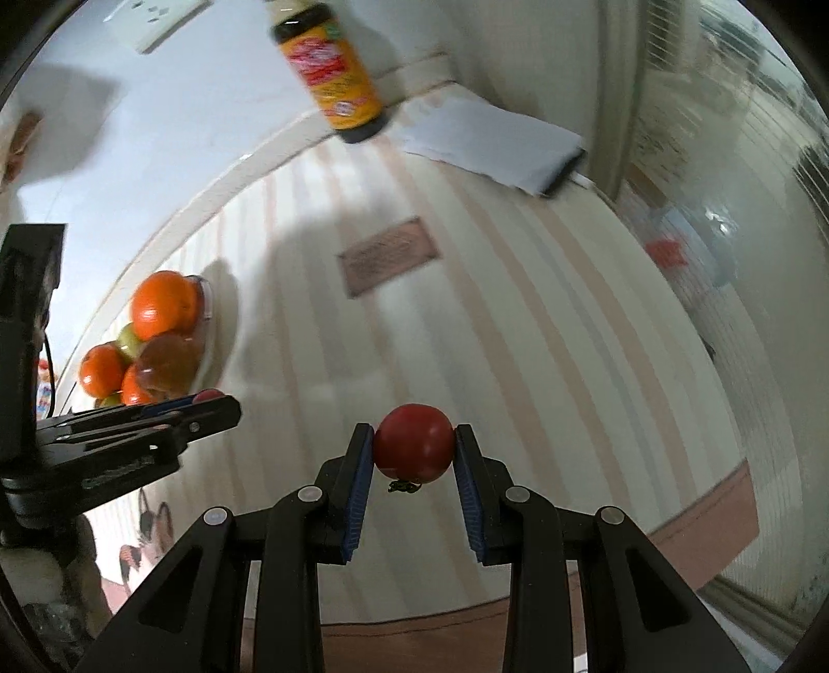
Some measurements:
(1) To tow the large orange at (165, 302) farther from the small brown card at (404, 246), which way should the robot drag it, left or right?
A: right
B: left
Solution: B
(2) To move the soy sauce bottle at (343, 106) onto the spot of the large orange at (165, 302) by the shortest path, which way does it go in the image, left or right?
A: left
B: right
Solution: A
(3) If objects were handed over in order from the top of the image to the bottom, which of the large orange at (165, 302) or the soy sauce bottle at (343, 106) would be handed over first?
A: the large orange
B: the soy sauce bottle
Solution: B
